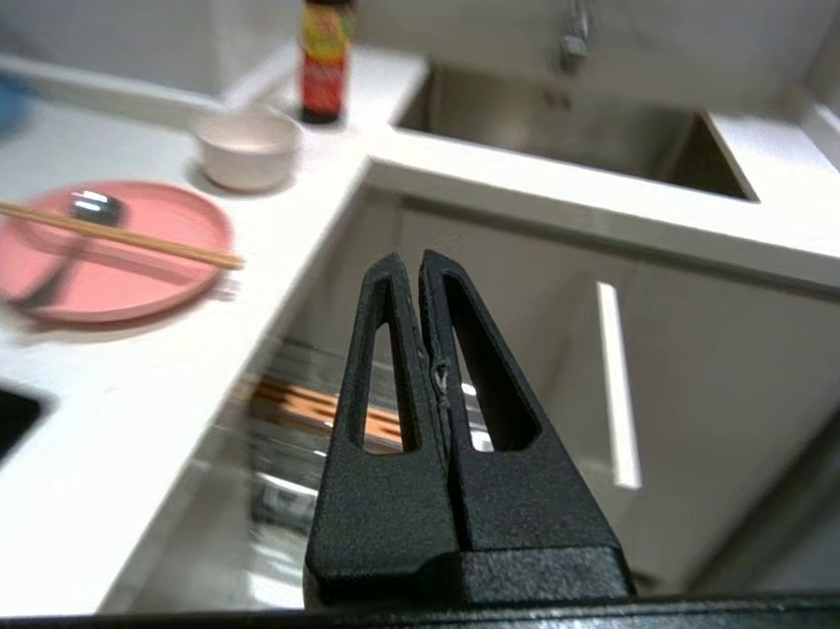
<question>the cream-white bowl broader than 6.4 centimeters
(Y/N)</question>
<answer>Y</answer>
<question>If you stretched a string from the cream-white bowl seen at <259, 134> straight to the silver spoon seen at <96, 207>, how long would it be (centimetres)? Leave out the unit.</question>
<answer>21.4</answer>
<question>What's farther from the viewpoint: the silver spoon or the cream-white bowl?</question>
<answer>cream-white bowl</answer>
